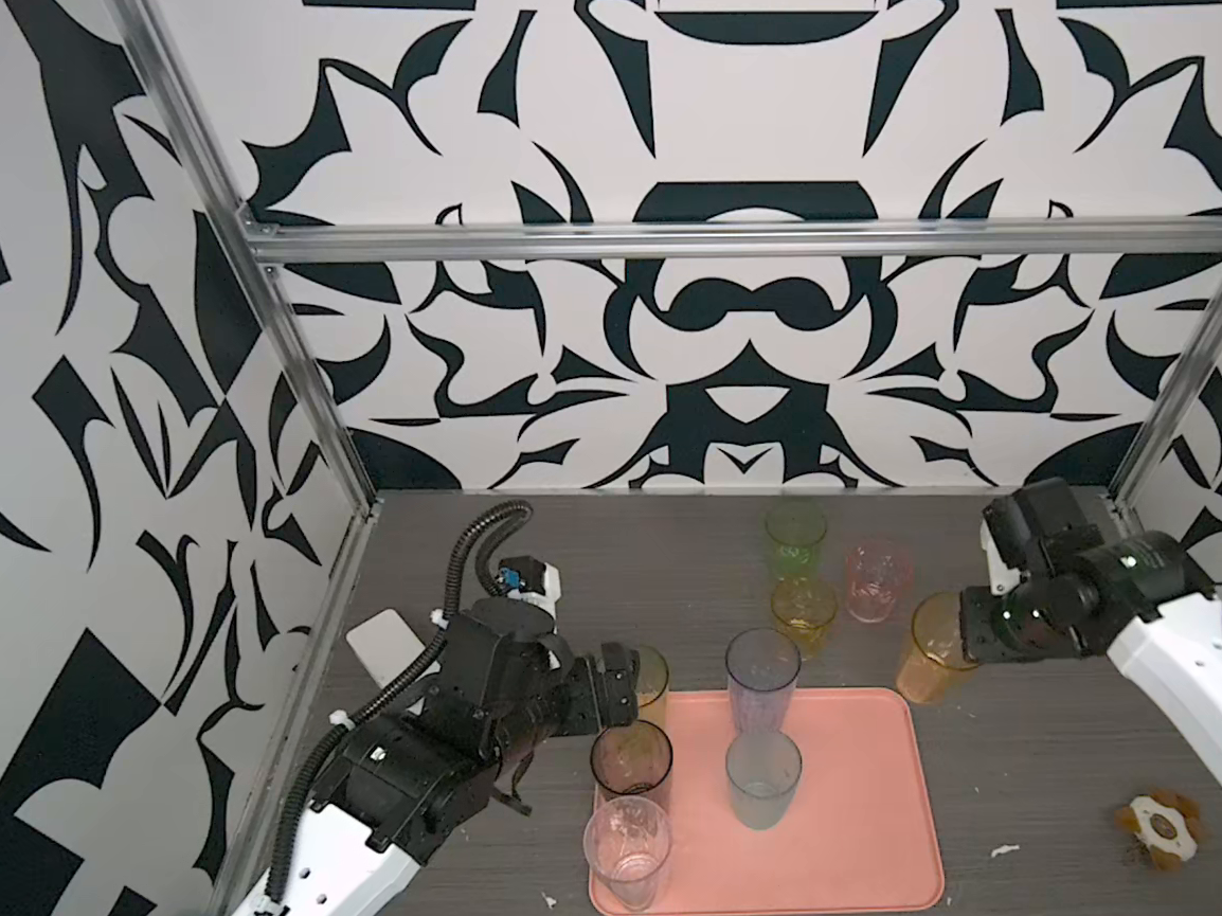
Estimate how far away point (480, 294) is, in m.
1.026
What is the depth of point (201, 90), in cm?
85.1
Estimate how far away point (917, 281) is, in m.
1.021
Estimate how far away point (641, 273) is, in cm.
101.5
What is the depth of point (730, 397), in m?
1.161
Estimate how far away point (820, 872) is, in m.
0.870
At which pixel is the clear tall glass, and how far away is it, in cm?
(628, 838), 82.8 cm
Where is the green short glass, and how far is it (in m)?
(796, 528), 1.077 m
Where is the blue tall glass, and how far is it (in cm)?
(762, 675), 86.9 cm
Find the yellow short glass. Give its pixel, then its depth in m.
(791, 608), 1.020 m
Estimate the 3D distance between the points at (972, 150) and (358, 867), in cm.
92.2
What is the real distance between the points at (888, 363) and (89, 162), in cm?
90.8
